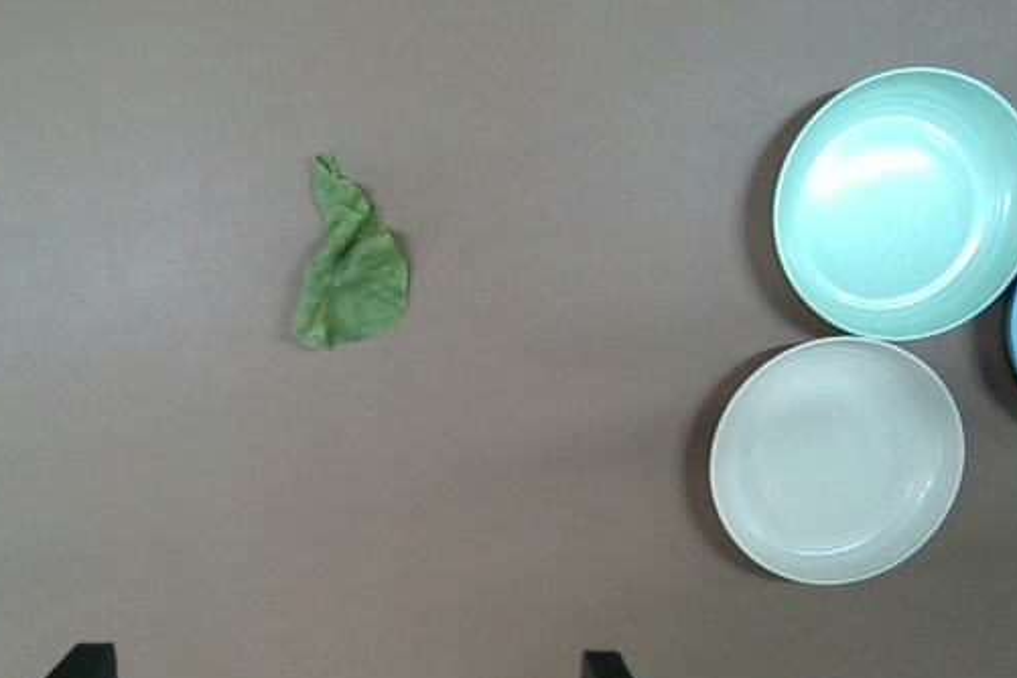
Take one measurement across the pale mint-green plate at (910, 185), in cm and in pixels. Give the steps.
True size: about 19.7 cm
Edges: (808, 302), (1006, 104)
Apparent size = sqrt((1006 - 808)^2 + (302 - 104)^2) = 280 px
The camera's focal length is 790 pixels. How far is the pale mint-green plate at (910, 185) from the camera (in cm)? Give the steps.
Distance = focal length * true size / apparent size = 790 * 19.7 / 280 = 55.6 cm
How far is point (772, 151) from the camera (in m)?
0.597
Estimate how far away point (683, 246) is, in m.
0.608
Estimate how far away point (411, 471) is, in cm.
63.7
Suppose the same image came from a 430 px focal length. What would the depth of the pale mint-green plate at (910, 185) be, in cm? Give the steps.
Distance = focal length * true size / apparent size = 430 * 19.7 / 280 = 30.3 cm
